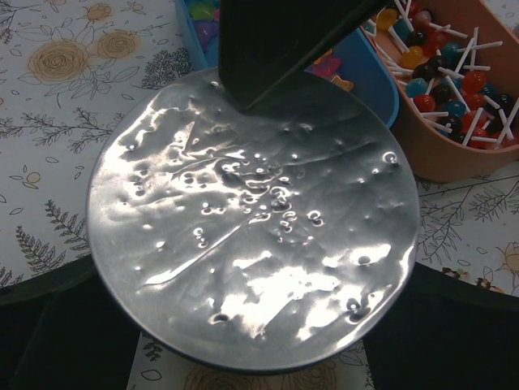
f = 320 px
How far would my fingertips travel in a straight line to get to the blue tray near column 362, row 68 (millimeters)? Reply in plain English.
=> 130 mm, roughly.
